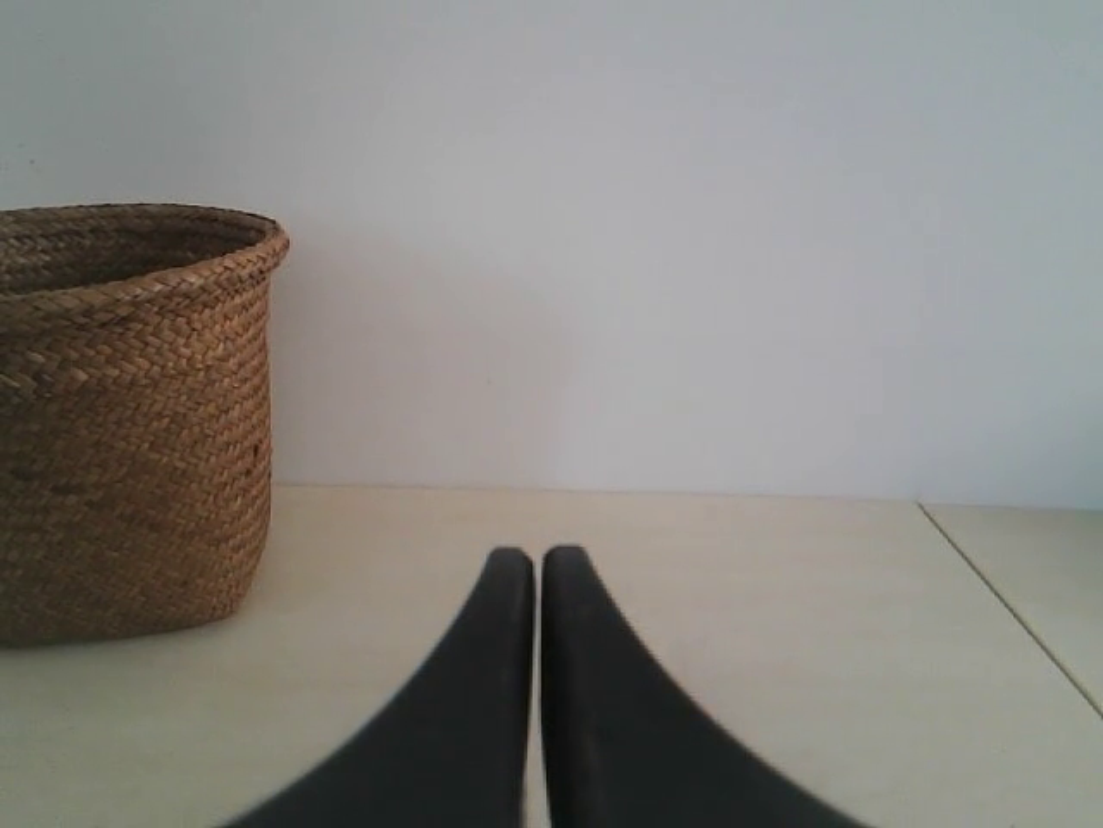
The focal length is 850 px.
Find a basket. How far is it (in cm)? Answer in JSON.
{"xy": [135, 432], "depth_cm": 48.1}
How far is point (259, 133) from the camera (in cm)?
62.5
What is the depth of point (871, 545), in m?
0.69
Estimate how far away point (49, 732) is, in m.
0.47
